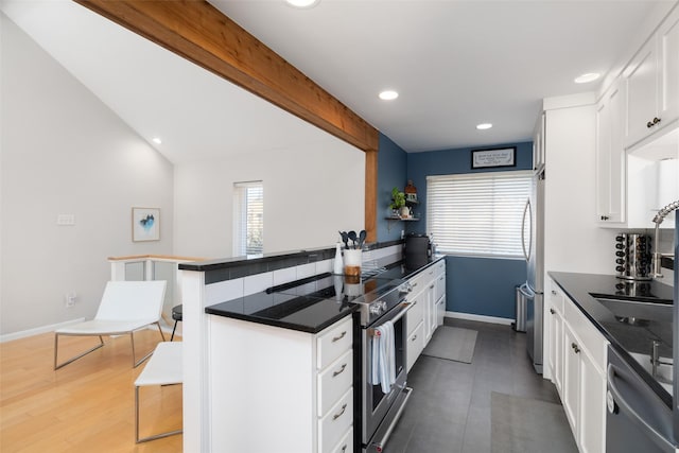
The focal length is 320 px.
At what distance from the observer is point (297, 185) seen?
4629 mm

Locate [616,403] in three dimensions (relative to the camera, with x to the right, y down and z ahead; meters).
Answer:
(0.98, 0.63, 1.14)

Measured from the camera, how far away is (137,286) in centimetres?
325

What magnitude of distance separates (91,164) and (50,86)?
106 centimetres

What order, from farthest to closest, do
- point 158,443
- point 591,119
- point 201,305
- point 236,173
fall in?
point 236,173 → point 591,119 → point 158,443 → point 201,305

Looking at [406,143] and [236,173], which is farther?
[236,173]

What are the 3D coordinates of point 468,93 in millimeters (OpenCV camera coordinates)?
(1056, -1086, 2625)

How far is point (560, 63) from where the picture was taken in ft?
6.89

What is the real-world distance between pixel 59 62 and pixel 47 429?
4482mm

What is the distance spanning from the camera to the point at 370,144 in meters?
3.48

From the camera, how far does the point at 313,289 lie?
207 centimetres

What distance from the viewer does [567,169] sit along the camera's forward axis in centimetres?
265

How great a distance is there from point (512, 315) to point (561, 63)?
10.5 feet

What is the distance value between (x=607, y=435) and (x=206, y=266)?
1856 mm

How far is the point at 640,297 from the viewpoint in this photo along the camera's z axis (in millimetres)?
1866

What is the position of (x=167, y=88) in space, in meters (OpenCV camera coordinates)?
(-2.16, -1.73, 4.01)

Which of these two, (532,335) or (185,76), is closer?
(532,335)

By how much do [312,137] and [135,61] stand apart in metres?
2.21

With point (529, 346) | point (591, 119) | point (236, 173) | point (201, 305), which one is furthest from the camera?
point (236, 173)

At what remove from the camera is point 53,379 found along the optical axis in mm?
2775

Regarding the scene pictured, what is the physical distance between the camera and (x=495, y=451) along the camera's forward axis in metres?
1.89

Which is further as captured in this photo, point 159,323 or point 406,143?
point 406,143

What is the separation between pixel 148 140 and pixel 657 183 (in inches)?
248
